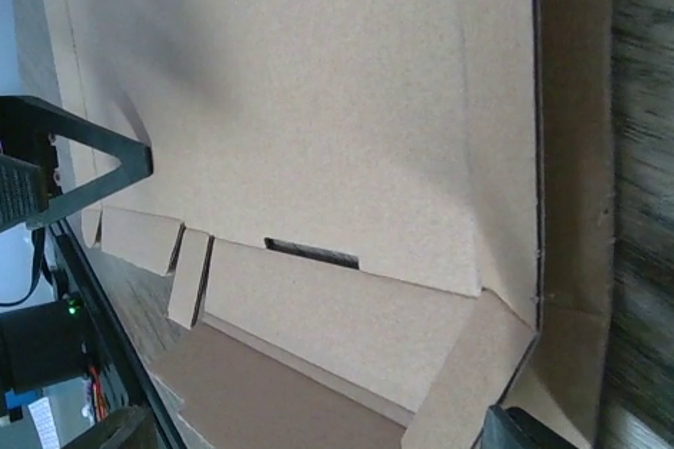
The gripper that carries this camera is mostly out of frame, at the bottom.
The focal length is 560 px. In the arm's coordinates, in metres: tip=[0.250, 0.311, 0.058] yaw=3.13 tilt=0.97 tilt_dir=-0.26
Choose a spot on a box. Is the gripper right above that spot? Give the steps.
Box: at (362, 82)
Going straight down, the gripper lands at: (449, 386)
Error right in the picture ≈ -0.045 m
Error up in the picture ≈ 0.060 m
Picture right, in the arm's axes = (cos(yaw), sin(yaw)) = (cos(3.13), sin(3.13)) = (-1.000, 0.012)
Picture up, in the arm's axes = (-sin(yaw), cos(yaw)) = (-0.012, -1.000)
Move = error right × picture right + error up × picture up = -0.045 × (-1.000, 0.012) + 0.060 × (-0.012, -1.000) = (0.044, -0.061) m
New position = tip + move = (0.250, 0.311) + (0.044, -0.061) = (0.294, 0.250) m
Length of the move = √(0.044² + (-0.061)²) = 0.075 m
Lined up (within 0.02 m)? 0.075 ≥ 0.02, so no
